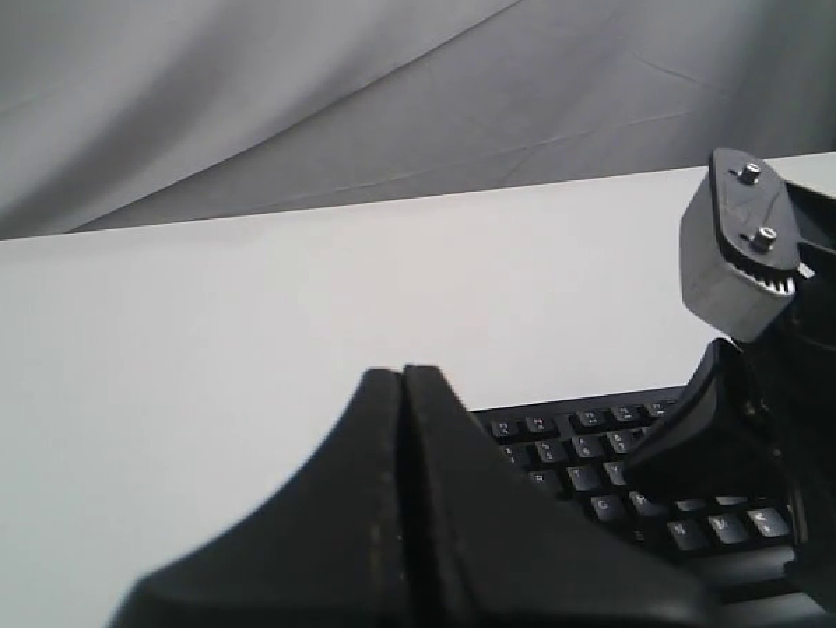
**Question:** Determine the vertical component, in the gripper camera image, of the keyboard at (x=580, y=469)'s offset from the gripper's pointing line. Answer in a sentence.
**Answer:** In end-effector coordinates, the vertical delta from the gripper's pointing axis to the keyboard at (x=580, y=469) is 14.0 cm down.

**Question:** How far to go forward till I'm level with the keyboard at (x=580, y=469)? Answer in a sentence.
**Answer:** Only counting the approach direction, the keyboard at (x=580, y=469) is forward of the fingertip plane by 17.7 cm.

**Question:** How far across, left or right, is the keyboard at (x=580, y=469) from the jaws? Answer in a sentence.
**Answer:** I need to move sideways to line up with the keyboard at (x=580, y=469), and the move is 8.8 cm to the right.

